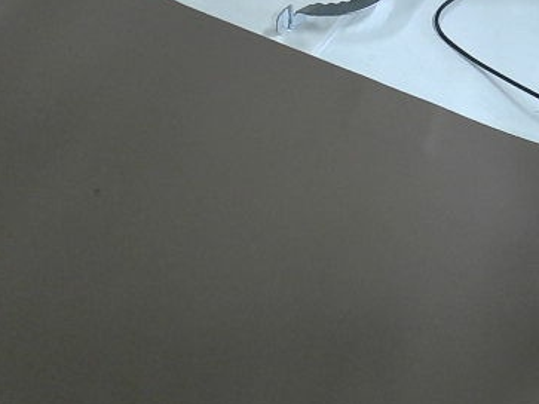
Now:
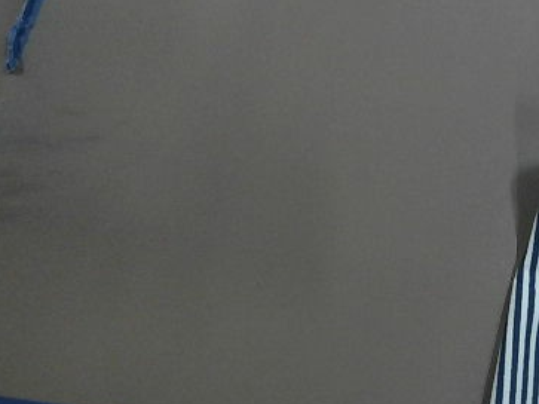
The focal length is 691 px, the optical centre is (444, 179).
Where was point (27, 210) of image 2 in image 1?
out of view
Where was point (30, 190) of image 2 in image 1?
out of view
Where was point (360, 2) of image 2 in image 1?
[103, 353]
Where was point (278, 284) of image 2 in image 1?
out of view
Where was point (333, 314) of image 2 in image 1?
out of view
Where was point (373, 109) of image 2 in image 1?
out of view
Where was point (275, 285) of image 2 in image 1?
out of view
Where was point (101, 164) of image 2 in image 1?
out of view
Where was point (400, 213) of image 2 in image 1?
out of view
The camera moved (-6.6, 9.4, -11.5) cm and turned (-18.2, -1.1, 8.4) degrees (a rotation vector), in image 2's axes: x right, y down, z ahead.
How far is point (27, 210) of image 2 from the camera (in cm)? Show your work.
In image 1: out of view, so can't triangulate
Estimated depth ≈ 30.1 cm
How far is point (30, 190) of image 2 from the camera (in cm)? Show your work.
In image 1: out of view, so can't triangulate
Estimated depth ≈ 30.4 cm
